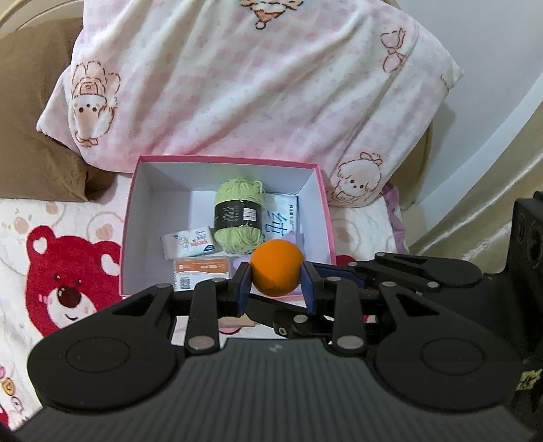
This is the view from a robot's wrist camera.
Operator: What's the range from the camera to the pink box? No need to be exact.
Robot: 0.37 metres
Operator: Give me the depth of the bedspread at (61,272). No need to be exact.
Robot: 0.31 metres
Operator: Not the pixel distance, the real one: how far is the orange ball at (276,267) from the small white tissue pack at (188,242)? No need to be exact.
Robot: 0.27 metres
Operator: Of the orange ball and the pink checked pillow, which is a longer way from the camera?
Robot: the pink checked pillow
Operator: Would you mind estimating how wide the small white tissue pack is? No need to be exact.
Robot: 0.05 metres
